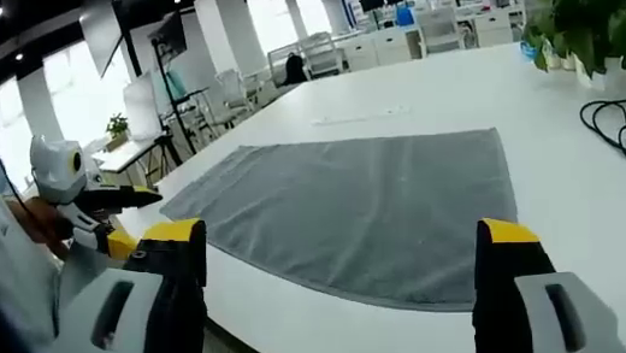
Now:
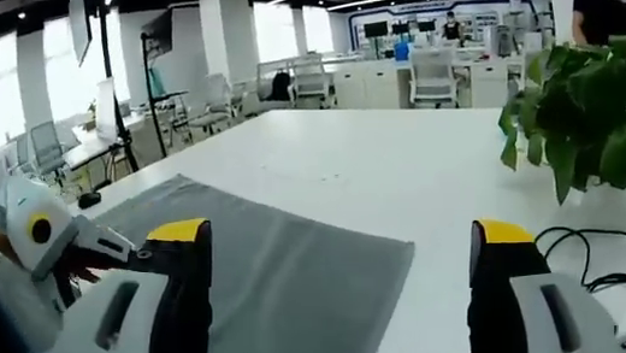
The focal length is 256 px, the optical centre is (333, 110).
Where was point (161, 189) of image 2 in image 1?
[226, 163]
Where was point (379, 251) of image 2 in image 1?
[472, 139]
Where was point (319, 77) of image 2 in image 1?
[331, 54]
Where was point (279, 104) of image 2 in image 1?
[297, 85]
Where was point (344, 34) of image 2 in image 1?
[340, 13]
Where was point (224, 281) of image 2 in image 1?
[349, 201]
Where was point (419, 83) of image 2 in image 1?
[428, 43]
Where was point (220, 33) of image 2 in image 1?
[222, 31]
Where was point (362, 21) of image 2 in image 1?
out of view
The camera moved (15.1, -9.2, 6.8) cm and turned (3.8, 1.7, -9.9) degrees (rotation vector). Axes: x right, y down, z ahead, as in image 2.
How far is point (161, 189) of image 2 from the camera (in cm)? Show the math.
Match in image 1: (226, 163)
Lens distortion: too large to triangulate
Depth by eye ≈ 59.1 cm
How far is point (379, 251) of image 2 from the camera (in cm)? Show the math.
Match in image 1: (472, 139)
Lens distortion: too large to triangulate
Depth by eye ≈ 33.9 cm
